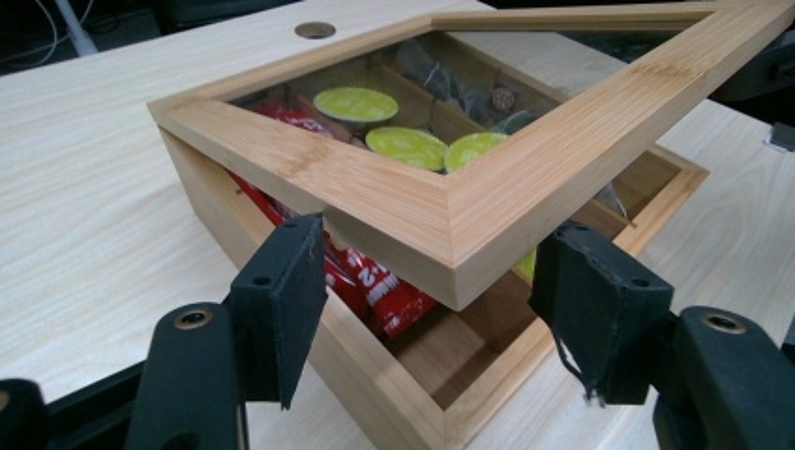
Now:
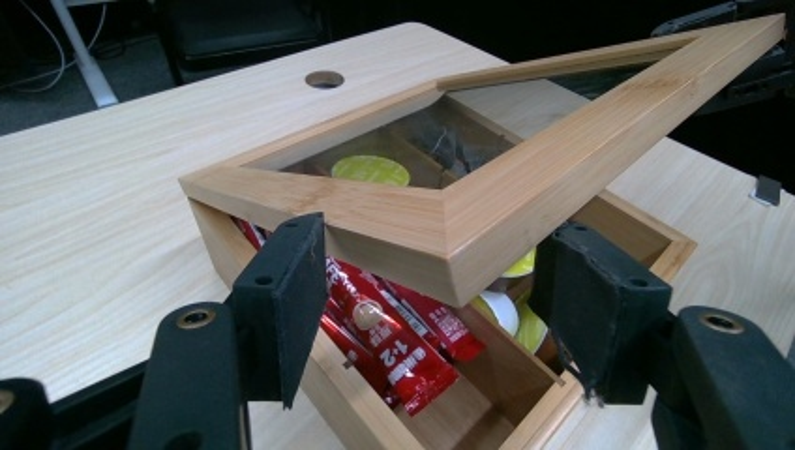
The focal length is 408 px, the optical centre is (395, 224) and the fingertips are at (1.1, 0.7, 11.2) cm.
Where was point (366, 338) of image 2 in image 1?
[344, 258]
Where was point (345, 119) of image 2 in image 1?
[330, 48]
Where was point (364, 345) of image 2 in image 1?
[342, 268]
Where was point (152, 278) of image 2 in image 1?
[128, 220]
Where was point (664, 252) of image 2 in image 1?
[673, 179]
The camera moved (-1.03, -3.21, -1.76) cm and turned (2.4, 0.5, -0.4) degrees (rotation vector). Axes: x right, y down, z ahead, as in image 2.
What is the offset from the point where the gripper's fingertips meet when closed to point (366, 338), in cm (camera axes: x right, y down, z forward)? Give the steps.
Match in image 1: (344, 258)
Lens distortion: small
With the camera's turn undone = (344, 258) rotated by (-2.4, -0.5, 0.4) degrees = (340, 275)
Disparity in y = 275 - 338 = -63 px
Pixels from centre = 275 - 224 = 51 px
Depth = (focal length · move down - pixels from centre · move ahead) / disparity = (408 · (-3.21) - 51 · (-1.76)) / (-63) = (-1309.68 - (-89.76)) / (-63) = -1219.92 / (-63) = 19.4 cm
Right of the camera = (x - centre x) · depth / focal length = (366 - 395) · 19.4 / 408 = -1.4 cm
Down from the camera = (y - centre y) · depth / focal length = (338 - 224) · 19.4 / 408 = 5.4 cm
Offset = (right, down, depth) - fingertips = (-1.4, 5.4, 19.4) - (1.1, 0.7, 11.2) = (-2.5, 4.7, 8.2) cm
Between the fingers? no
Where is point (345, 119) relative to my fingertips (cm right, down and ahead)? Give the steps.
Match in image 1: (330, 48)
Lens distortion: small
With the camera's turn undone = (330, 48) rotated by (-2.4, -0.5, 0.4) degrees = (329, 67)
Disparity in y = 67 - 119 = -52 px
Pixels from centre = 67 - 224 = -157 px
Depth = (focal length · move down - pixels from centre · move ahead) / disparity = (408 · (-3.21) - (-157) · (-1.76)) / (-52) = (-1309.68 - 276.32) / (-52) = -1586 / (-52) = 30.5 cm
Right of the camera = (x - centre x) · depth / focal length = (345 - 395) · 30.5 / 408 = -3.7 cm
Down from the camera = (y - centre y) · depth / focal length = (119 - 224) · 30.5 / 408 = -7.8 cm
Offset = (right, down, depth) - fingertips = (-3.7, -7.8, 30.5) - (1.1, 0.7, 11.2) = (-4.8, -8.5, 19.3) cm
Between the fingers? no
